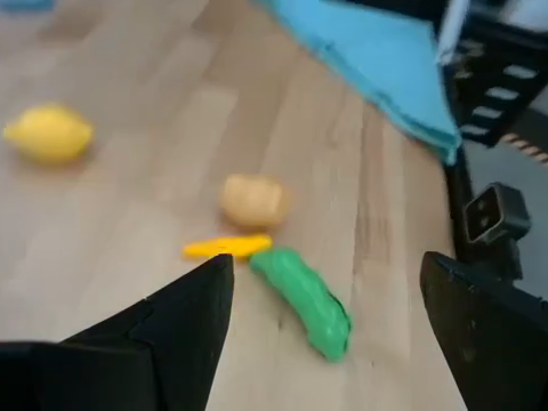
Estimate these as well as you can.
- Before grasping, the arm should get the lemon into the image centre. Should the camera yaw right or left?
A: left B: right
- A
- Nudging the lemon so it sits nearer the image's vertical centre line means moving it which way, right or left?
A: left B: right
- B
